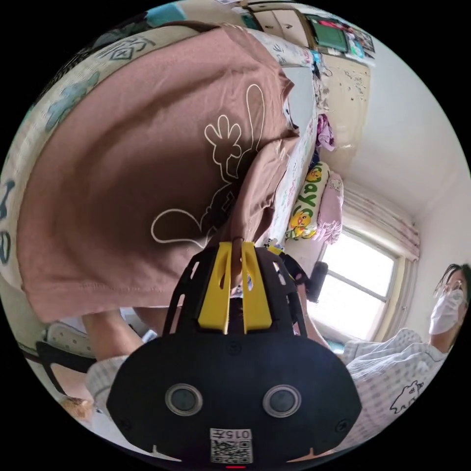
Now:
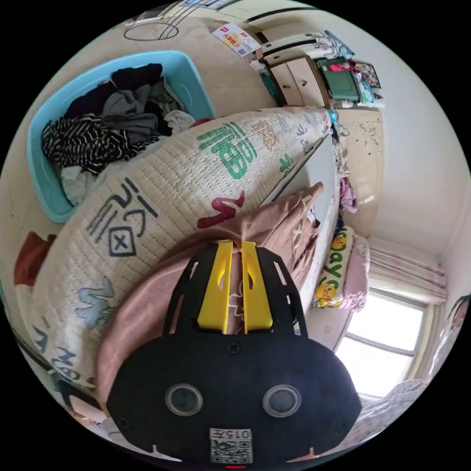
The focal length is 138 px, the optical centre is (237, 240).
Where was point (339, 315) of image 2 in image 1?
[313, 247]
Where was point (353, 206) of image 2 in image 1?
[330, 144]
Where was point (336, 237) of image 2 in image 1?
[312, 170]
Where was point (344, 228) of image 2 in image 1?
[320, 163]
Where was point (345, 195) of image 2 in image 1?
[322, 131]
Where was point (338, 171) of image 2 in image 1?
[317, 106]
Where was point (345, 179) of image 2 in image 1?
[324, 116]
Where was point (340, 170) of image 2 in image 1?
[319, 105]
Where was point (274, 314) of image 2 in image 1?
on the gripper
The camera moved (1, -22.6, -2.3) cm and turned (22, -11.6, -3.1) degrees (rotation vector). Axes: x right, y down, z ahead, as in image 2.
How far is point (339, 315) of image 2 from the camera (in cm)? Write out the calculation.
Match in image 1: (313, 247)
Lens distortion: too large to triangulate
Depth ≈ 148.0 cm
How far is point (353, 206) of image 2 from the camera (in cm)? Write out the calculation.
Match in image 1: (330, 144)
Lens distortion: too large to triangulate
Depth ≈ 153.9 cm
